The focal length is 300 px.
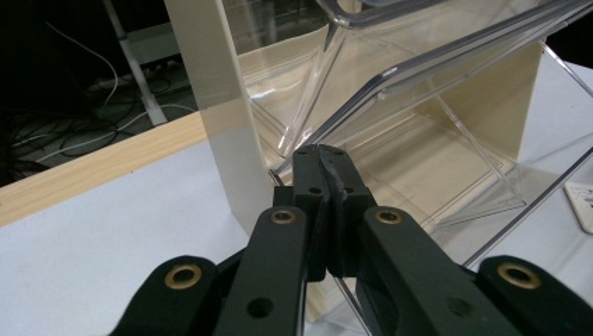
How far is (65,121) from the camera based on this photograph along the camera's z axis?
1.84 m

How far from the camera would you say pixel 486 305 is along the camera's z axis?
50 mm

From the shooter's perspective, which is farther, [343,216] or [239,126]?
[239,126]

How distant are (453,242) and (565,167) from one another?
16.5 cm

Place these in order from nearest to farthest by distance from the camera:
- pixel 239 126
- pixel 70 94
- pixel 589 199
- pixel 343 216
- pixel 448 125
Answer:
pixel 343 216 → pixel 239 126 → pixel 589 199 → pixel 448 125 → pixel 70 94

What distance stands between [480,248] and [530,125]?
8.04 inches

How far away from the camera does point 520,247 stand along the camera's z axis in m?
0.24

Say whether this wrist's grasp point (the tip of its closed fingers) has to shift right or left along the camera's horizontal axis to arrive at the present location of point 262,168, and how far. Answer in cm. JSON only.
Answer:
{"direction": "left", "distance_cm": 2.6}

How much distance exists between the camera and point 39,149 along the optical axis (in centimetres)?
166.5

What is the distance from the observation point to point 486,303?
0.05m

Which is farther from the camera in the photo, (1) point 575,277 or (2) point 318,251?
(1) point 575,277

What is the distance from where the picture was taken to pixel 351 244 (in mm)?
85

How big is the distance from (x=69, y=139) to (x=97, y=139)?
170 mm

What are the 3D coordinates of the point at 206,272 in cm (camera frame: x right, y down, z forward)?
(-1.8, 2.1, 6.1)

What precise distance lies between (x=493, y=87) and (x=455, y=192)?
0.369 feet

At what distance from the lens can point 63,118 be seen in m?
1.86

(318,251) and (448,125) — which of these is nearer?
(318,251)

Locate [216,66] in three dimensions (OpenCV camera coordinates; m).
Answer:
(-0.038, -0.048, 0.144)

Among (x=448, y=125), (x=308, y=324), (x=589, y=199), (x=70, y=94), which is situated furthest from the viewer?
(x=70, y=94)

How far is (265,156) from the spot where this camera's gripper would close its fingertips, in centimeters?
3.7

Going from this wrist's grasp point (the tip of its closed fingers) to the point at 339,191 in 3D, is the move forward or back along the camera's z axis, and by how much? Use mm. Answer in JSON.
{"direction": "back", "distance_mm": 27}

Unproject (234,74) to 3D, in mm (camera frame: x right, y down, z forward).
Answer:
(-27, -40, 129)

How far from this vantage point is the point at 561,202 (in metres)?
0.27

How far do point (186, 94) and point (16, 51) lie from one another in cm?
85.3

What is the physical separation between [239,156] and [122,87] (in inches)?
91.52

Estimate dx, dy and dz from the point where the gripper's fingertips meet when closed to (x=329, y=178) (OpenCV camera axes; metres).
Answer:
(0.001, -0.004, -0.018)

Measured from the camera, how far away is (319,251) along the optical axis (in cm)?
8.5
